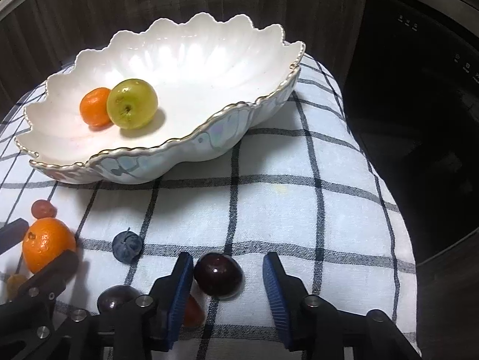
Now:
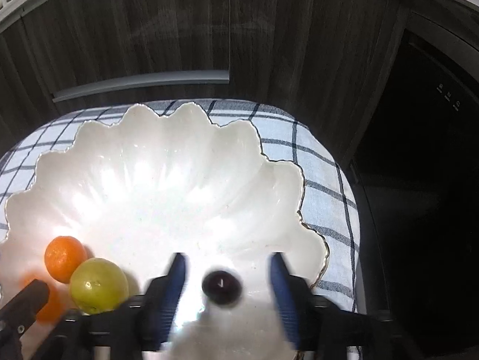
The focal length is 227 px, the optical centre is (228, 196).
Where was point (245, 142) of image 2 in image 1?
[241, 26]
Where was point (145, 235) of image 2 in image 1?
[167, 92]
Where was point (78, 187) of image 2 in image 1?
[109, 76]
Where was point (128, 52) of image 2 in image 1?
[135, 17]
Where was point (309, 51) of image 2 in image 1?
[290, 7]
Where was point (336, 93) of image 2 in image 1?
[317, 42]
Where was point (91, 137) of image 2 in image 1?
[123, 42]
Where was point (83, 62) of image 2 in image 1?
[93, 30]
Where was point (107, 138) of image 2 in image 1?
[136, 43]
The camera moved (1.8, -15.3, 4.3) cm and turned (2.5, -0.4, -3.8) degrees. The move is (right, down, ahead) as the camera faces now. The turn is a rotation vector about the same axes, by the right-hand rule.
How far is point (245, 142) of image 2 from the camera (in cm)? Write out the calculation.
In image 1: (241, 26)
Lens distortion: too large to triangulate
Depth by eye ≈ 19.0 cm
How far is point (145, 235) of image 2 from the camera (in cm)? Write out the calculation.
In image 1: (167, 92)
Lens distortion: too large to triangulate
Depth by eye ≈ 20.3 cm
